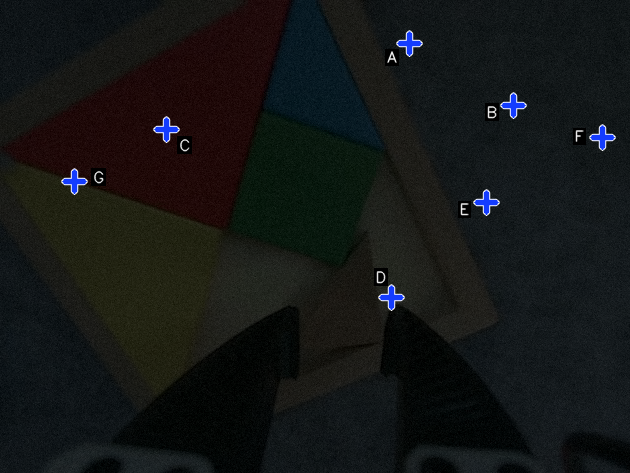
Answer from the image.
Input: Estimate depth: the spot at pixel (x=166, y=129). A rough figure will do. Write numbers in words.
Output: Twelve centimetres
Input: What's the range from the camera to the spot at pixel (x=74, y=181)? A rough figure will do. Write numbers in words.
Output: Thirteen centimetres
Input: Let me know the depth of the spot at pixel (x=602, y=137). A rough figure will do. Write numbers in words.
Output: Thirteen centimetres
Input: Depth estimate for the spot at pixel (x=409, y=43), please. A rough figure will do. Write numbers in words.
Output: Twelve centimetres
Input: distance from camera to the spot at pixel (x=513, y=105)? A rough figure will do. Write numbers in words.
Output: Thirteen centimetres
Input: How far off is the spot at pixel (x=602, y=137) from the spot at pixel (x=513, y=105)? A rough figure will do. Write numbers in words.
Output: Three centimetres
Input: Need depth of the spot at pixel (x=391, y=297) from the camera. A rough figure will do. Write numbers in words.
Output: Fourteen centimetres
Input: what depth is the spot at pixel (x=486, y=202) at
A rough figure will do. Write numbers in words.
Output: Thirteen centimetres
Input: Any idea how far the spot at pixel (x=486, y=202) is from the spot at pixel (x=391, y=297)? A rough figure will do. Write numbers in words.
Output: Four centimetres
